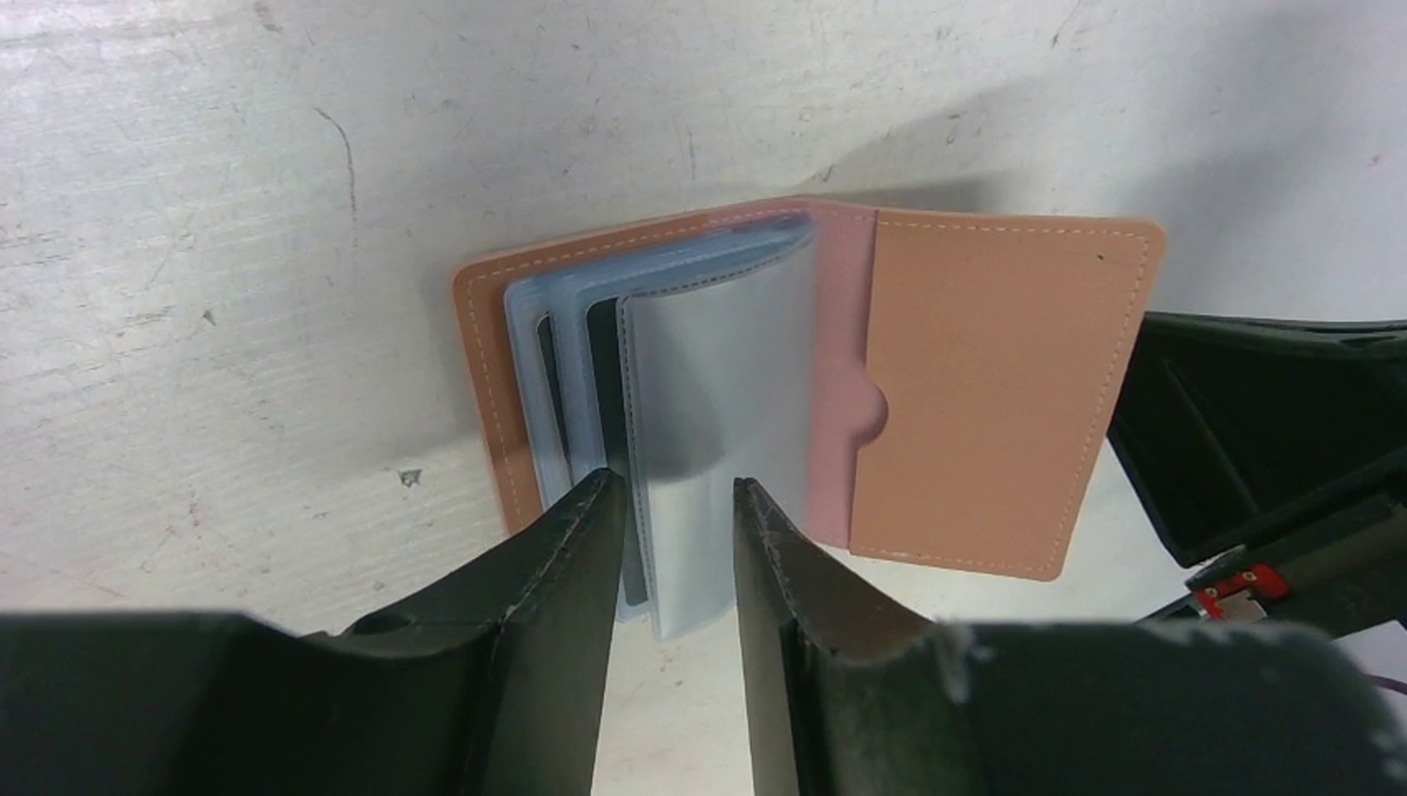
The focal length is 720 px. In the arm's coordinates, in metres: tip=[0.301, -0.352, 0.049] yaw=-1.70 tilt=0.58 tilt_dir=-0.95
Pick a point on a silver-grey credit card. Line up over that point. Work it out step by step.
Silver-grey credit card: at (730, 398)
Spot straight below the gripper: (654, 461)
Error right in the image ≈ 0.019 m
Error up in the image ≈ 0.012 m
Image right, in the arm's axes = (cos(yaw), sin(yaw)) = (cos(-1.70), sin(-1.70)) = (-0.129, -0.992)
Image up, in the arm's axes = (-sin(yaw), cos(yaw)) = (0.992, -0.129)
Move = error right × image right + error up × image up = 0.019 × (-0.129, -0.992) + 0.012 × (0.992, -0.129) = (0.009, -0.020) m
Target = tip + move = (0.301, -0.352) + (0.009, -0.020) = (0.310, -0.372) m
Length of the move = √(0.009² + (-0.020)²) = 0.022 m
Lined up before moving (within 0.02 m)? 0.022 ≥ 0.02, so no
